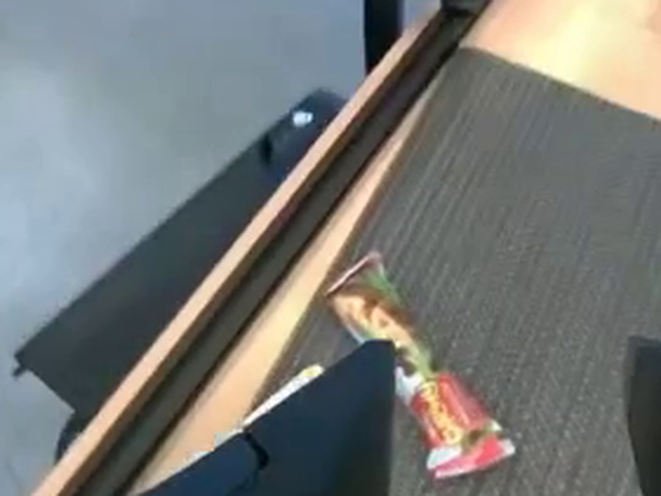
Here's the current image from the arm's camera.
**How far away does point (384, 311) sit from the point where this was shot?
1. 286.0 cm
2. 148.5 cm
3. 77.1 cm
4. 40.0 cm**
4. 40.0 cm

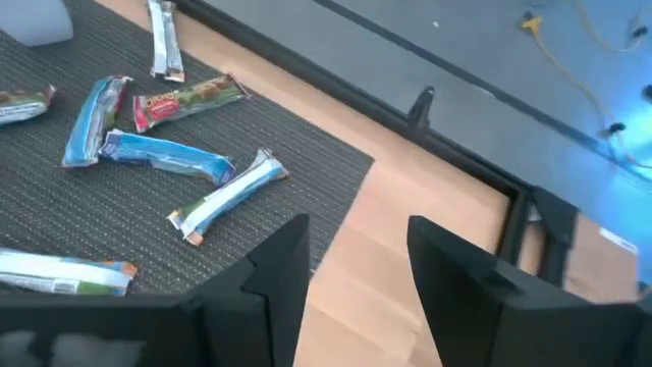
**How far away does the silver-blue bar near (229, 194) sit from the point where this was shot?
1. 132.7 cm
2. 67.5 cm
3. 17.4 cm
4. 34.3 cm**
4. 34.3 cm

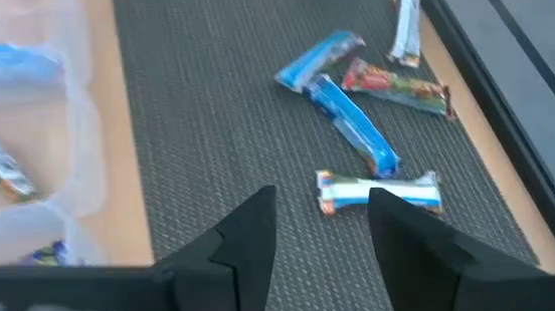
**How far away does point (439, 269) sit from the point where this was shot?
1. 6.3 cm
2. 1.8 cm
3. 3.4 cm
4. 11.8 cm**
1. 6.3 cm

